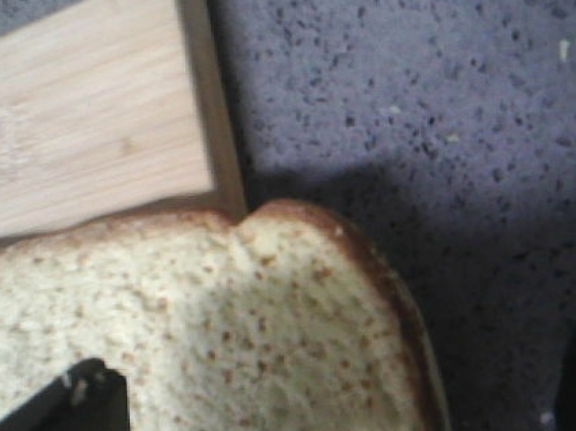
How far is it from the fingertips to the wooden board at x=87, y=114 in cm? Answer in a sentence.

Right now, the wooden board at x=87, y=114 is 11 cm from the gripper tips.

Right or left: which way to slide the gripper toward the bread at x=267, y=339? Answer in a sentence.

The lateral correction needed for the bread at x=267, y=339 is to the left.

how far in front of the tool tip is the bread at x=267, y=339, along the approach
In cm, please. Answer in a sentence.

Depth-wise, along the approach, the bread at x=267, y=339 lies in front of the fingers by 2 cm.

